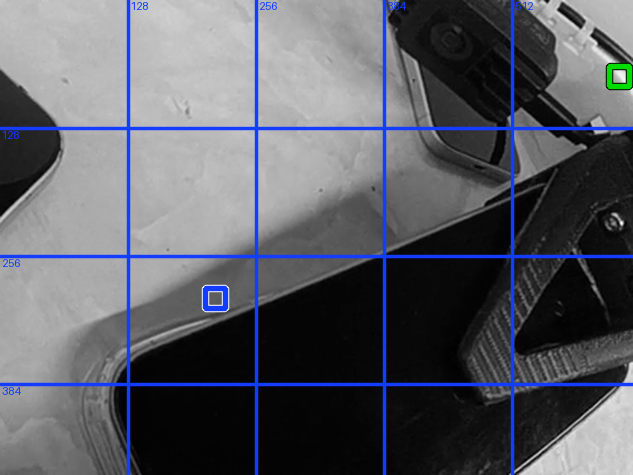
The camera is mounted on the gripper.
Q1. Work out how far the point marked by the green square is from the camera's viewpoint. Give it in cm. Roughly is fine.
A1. roughly 16 centimeters

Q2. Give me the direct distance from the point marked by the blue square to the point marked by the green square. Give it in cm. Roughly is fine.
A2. roughly 15 centimeters

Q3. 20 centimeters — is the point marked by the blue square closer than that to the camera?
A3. yes

